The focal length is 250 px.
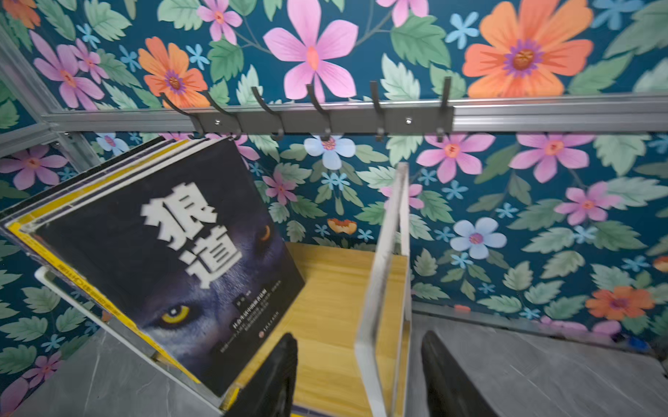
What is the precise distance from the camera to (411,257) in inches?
19.16

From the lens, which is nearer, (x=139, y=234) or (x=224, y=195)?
(x=139, y=234)

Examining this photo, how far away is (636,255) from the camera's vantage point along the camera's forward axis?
1.086 ft

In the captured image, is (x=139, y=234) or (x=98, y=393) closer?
(x=139, y=234)

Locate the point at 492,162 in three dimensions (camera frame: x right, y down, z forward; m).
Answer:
(0.228, -0.061, 0.332)

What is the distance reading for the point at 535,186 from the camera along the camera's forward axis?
0.329 m

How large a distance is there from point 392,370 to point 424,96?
30.9 centimetres

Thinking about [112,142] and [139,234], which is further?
[112,142]

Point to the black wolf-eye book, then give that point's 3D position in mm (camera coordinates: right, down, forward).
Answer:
(172, 264), at (-141, 46, 231)

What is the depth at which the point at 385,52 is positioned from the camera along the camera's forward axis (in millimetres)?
297

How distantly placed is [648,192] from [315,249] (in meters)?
0.464

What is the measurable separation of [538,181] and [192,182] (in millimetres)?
427

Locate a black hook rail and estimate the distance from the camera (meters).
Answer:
[323, 120], 0.338 meters

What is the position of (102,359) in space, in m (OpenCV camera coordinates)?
(-0.486, 0.298, 0.577)

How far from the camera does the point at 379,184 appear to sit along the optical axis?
419 millimetres

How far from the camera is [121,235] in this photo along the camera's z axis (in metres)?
0.205

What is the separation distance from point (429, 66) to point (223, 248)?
307mm

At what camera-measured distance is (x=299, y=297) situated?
0.348 m

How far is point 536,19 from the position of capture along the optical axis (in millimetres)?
231
